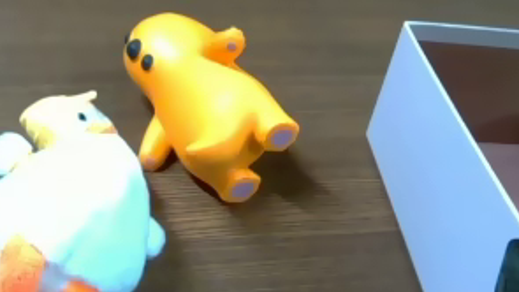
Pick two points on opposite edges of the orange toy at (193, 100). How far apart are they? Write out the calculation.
Actual size ≈ 13.0 cm
Opposite edges: (144, 20), (251, 196)
Size in pixels = √((251 - 144)² + (196 - 20)²) = 206 px
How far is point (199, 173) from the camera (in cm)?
31.8
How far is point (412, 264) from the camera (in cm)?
30.9
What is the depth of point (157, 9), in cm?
50.9
